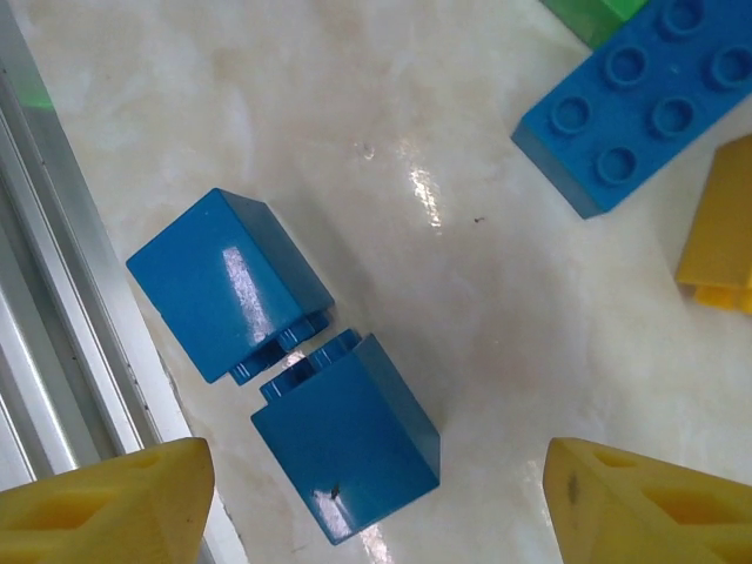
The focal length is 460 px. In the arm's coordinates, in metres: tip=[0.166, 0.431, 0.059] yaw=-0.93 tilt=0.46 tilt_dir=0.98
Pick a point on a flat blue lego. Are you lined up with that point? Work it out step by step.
Flat blue lego: at (640, 112)
Going straight down, the gripper lands at: (389, 436)
Offset right in the picture ~ 0.060 m
Offset up in the picture ~ 0.077 m
Picture right, in the arm's axes = (cos(yaw), sin(yaw)) = (cos(-0.93), sin(-0.93)) = (0.598, -0.802)
Picture up, in the arm's axes = (-sin(yaw), cos(yaw)) = (0.802, 0.598)
Move = offset right * picture right + offset up * picture up = 0.060 * (0.598, -0.802) + 0.077 * (0.802, 0.598) = (0.098, -0.002) m
Goal = tip + move = (0.166, 0.431) + (0.098, -0.002) = (0.264, 0.429) m
Length of the move = sqrt(0.098**2 + (-0.002)**2) = 0.098 m
Lined up (within 0.02 m)? 0.098 >= 0.02, so no
